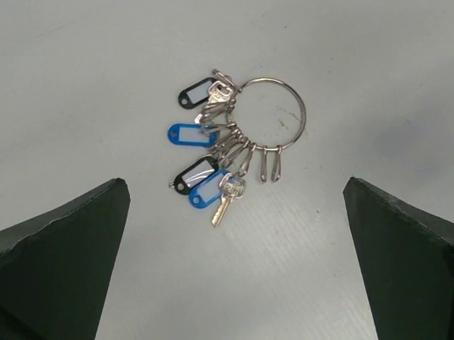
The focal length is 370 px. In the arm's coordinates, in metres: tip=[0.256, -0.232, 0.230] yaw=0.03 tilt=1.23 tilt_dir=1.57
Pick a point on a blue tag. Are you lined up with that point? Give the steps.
Blue tag: at (186, 135)
Going straight down, the gripper lands at: (219, 236)
Error right in the image ≈ -0.035 m
Error up in the image ≈ 0.098 m
Image right, in the arm's axes = (cos(yaw), sin(yaw)) = (cos(0.03), sin(0.03)) = (1.000, 0.030)
Image up, in the arm's axes = (-sin(yaw), cos(yaw)) = (-0.030, 1.000)
Move = error right * image right + error up * image up = -0.035 * (1.000, 0.030) + 0.098 * (-0.030, 1.000) = (-0.038, 0.097) m
Goal = tip + move = (0.256, -0.232) + (-0.038, 0.097) = (0.218, -0.135) m
Distance to move = sqrt((-0.038)^2 + 0.097^2) = 0.104 m
Lined up (within 0.02 m)? 0.104 >= 0.02, so no
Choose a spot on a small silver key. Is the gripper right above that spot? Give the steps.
Small silver key: at (231, 184)
Going straight down, the gripper lands at: (219, 236)
Error right in the image ≈ 0.010 m
Error up in the image ≈ 0.050 m
Image right, in the arm's axes = (cos(yaw), sin(yaw)) = (cos(0.03), sin(0.03)) = (1.000, 0.030)
Image up, in the arm's axes = (-sin(yaw), cos(yaw)) = (-0.030, 1.000)
Move = error right * image right + error up * image up = 0.010 * (1.000, 0.030) + 0.050 * (-0.030, 1.000) = (0.009, 0.050) m
Goal = tip + move = (0.256, -0.232) + (0.009, 0.050) = (0.265, -0.182) m
Distance to move = sqrt(0.009^2 + 0.050^2) = 0.051 m
Lined up (within 0.02 m)? 0.051 >= 0.02, so no
